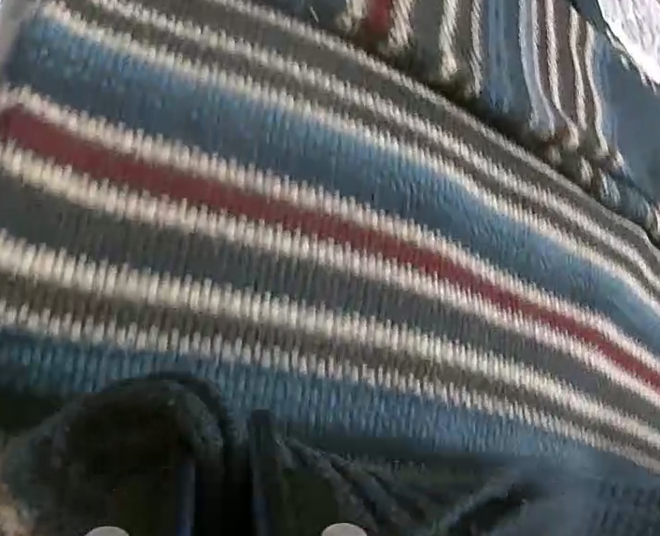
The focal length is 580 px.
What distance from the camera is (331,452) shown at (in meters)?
0.20

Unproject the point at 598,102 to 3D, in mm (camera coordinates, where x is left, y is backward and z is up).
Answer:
(-186, -347, 110)

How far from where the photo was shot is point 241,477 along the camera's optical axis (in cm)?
10.4

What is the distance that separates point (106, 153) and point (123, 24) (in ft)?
0.18

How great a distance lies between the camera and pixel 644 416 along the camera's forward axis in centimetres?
31.6

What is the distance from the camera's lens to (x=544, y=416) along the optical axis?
259 millimetres

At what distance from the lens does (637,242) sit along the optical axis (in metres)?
0.35

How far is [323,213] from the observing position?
0.22m

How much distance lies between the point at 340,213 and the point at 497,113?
0.387ft

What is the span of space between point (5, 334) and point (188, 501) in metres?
0.10

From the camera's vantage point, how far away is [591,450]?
0.28 m

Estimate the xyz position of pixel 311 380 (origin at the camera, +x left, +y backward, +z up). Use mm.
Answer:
(6, -198, -39)

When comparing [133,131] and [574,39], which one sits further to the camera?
[574,39]

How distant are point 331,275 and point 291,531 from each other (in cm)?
13.7

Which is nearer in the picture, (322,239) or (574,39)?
(322,239)

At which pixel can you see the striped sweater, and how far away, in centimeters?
(315, 206), 21.6 centimeters

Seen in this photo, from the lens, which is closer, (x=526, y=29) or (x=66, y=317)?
(x=66, y=317)

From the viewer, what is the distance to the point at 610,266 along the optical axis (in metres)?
0.32
